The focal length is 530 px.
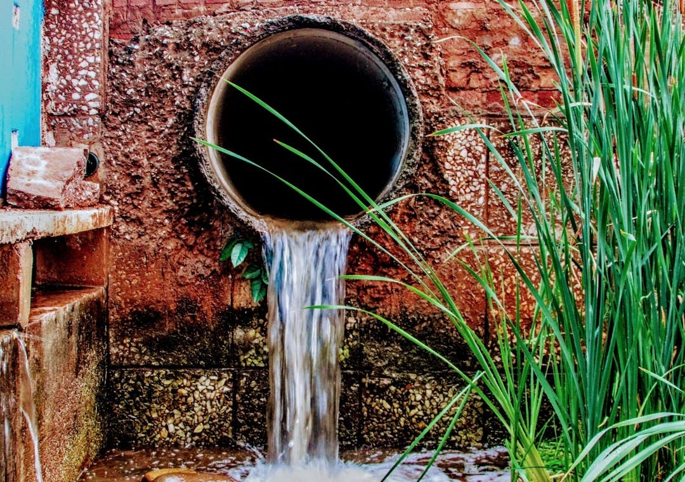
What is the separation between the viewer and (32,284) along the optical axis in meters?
2.78

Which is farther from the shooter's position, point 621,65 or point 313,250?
point 313,250

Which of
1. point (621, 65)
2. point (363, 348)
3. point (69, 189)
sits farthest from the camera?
point (363, 348)

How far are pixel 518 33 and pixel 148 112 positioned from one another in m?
2.08

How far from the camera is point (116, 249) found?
2.93m

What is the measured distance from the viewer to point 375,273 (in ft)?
9.61

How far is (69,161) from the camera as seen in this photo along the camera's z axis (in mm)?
2535

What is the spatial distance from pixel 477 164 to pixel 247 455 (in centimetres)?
200

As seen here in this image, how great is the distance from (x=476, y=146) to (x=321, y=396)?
5.26ft

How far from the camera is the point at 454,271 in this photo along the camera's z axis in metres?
2.94

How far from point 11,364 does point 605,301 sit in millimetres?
1917

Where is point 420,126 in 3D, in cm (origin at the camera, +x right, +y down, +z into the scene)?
(38, -56, 262)

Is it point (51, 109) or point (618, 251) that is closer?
point (618, 251)

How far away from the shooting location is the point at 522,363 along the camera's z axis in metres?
2.89

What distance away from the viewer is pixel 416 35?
114 inches

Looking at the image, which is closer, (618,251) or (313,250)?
(618,251)

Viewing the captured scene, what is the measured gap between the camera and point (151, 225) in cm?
293

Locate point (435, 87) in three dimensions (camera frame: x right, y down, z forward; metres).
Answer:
(0.51, -0.84, 2.92)

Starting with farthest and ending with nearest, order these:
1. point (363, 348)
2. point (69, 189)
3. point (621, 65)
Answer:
point (363, 348) > point (69, 189) > point (621, 65)

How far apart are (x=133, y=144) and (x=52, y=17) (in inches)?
31.6

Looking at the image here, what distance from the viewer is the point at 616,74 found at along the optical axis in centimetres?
129

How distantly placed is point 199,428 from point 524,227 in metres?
2.10

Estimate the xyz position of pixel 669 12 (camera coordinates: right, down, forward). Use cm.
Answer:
(86, -60, 140)
